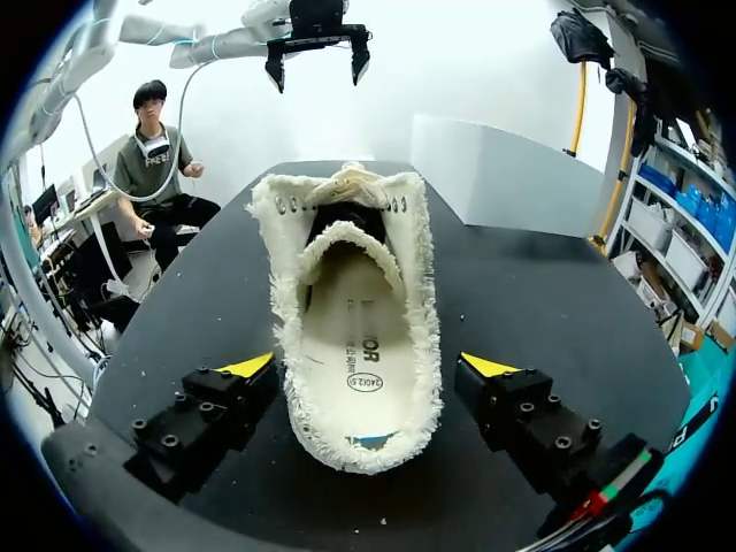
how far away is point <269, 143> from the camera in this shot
around 129.0 cm

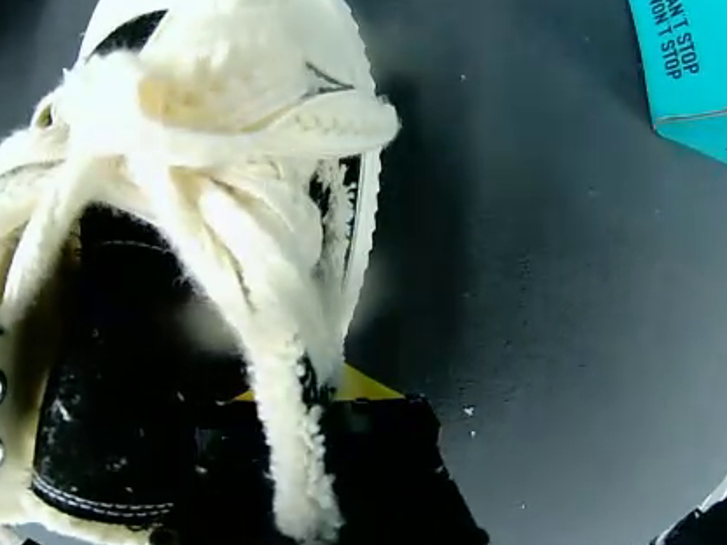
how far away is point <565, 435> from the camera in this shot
around 16.1 cm

